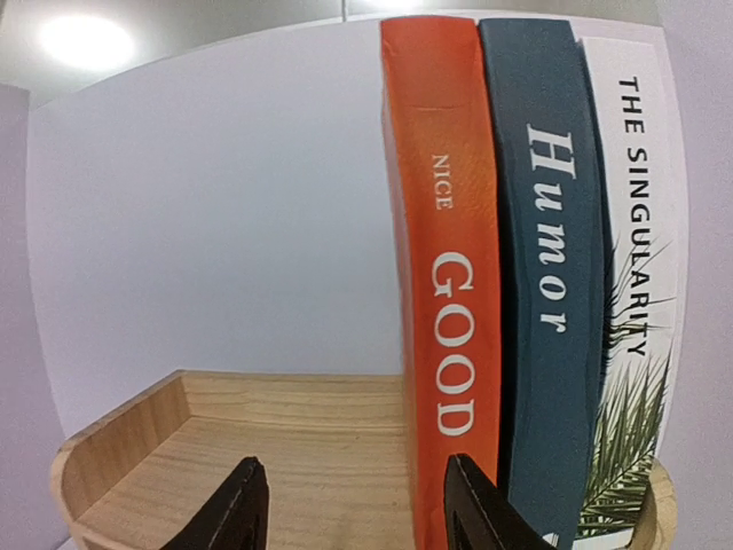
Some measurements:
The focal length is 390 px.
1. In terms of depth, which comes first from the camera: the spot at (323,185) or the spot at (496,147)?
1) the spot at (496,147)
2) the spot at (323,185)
1
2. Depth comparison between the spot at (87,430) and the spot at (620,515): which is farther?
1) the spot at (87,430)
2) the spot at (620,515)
1
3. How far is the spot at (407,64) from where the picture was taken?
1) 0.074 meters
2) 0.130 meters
2
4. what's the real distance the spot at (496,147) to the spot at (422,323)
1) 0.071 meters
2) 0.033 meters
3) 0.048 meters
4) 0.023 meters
1
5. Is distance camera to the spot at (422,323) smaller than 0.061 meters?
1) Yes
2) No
2
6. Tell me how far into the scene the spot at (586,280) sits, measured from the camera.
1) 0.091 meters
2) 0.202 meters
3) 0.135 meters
3
